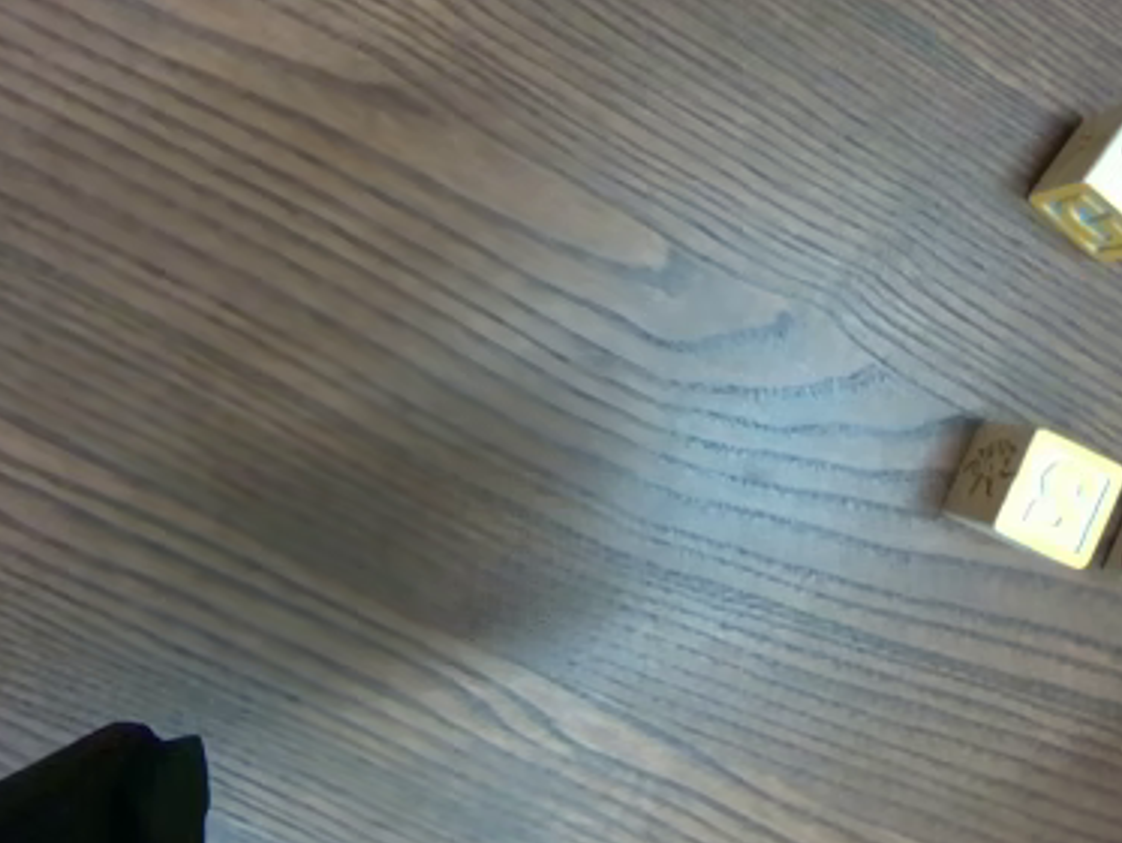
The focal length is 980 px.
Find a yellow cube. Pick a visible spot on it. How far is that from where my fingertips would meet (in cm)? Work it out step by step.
Where the fingertips would meet: at (641, 787), depth: about 9.5 cm
Yellow cube: at (1039, 486), depth: about 26.0 cm
Ahead = object depth - fingertip depth = 26.0 - 9.5 = 16.5 cm
Right of the fingertips: about 10.4 cm
Down from the fingertips: about -2.2 cm
Total distance = sqrt(ahead^2 + right^2 + down^2) = sqrt(16.5^2 + 10.4^2 + (-2.2)^2) = 19.6 cm
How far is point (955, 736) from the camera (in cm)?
29.5
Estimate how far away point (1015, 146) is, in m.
0.29
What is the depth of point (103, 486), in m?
0.25
